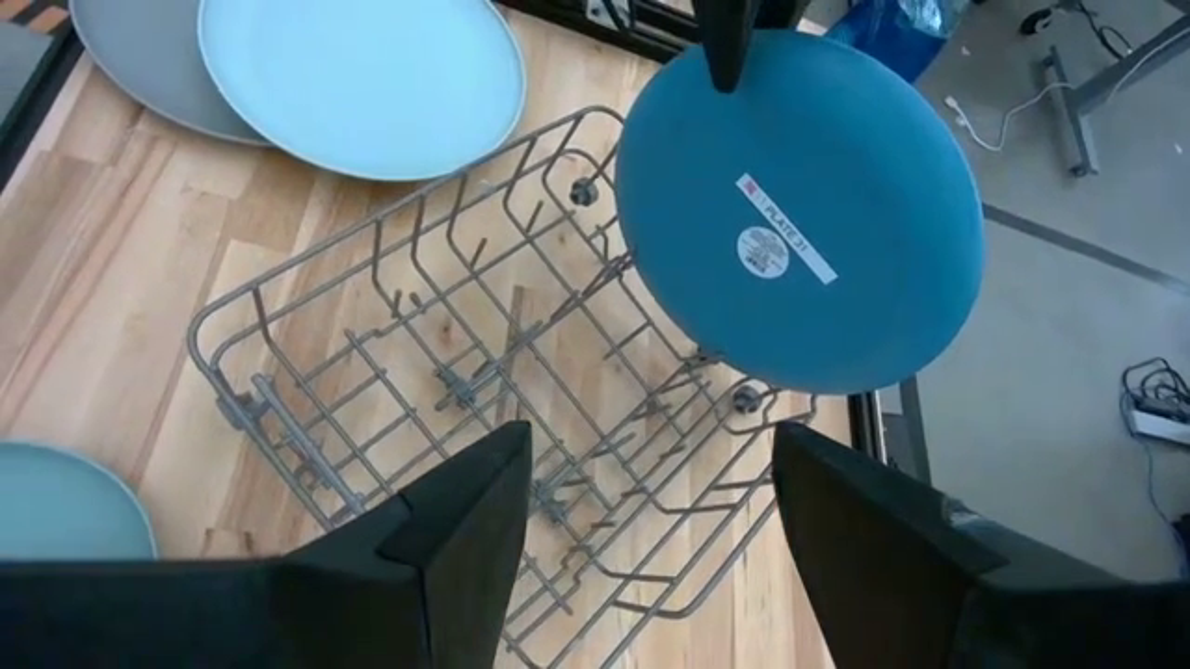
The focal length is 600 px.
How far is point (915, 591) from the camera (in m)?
0.066
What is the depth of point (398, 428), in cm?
44.7
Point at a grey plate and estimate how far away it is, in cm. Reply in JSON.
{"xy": [138, 34], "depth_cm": 47.9}
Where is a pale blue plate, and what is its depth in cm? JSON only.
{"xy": [374, 82], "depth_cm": 52.8}
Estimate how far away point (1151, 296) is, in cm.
236.6
